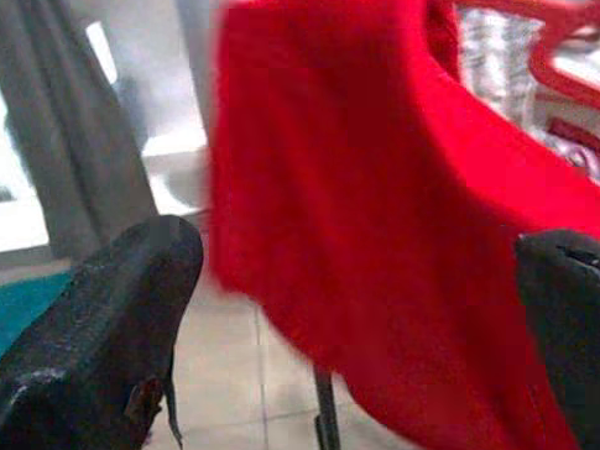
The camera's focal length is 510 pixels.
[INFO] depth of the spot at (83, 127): 1.16 metres
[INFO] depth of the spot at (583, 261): 0.08 metres
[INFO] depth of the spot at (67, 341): 0.06 metres
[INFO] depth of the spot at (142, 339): 0.07 metres
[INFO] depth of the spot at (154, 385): 0.08 metres
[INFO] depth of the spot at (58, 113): 1.15 metres
